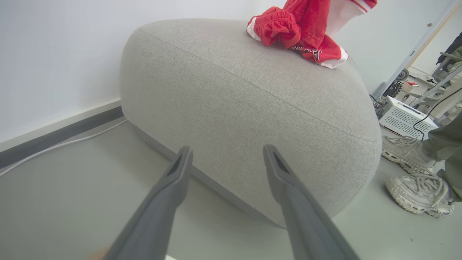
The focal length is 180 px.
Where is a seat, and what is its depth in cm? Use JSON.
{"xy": [245, 100], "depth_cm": 27.9}
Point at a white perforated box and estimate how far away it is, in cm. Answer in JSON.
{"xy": [405, 119], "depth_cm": 105.5}
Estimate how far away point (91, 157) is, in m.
0.457
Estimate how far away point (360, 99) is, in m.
0.309
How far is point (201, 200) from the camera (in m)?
0.467
